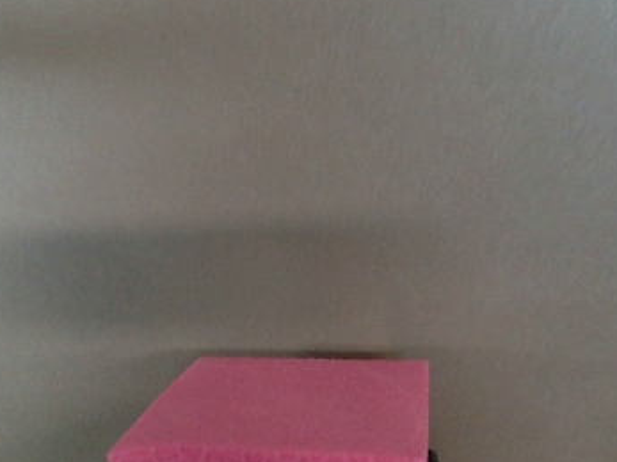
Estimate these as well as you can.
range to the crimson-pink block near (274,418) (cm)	14.1
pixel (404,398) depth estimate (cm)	15.4
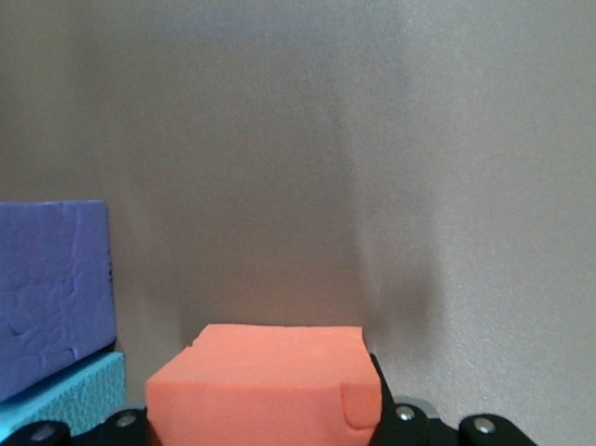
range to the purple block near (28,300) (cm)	13.3
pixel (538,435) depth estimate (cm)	15.3
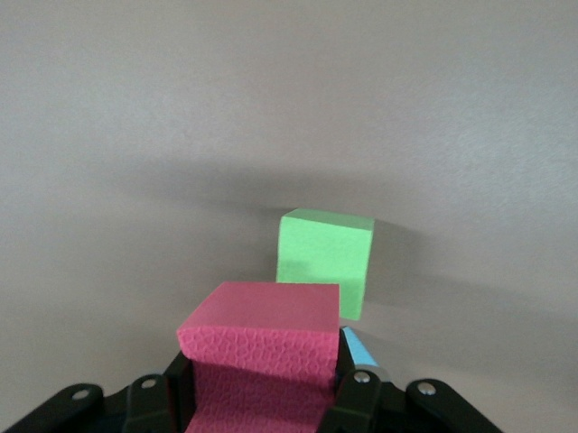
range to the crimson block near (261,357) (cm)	12.5
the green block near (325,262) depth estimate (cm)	22.4
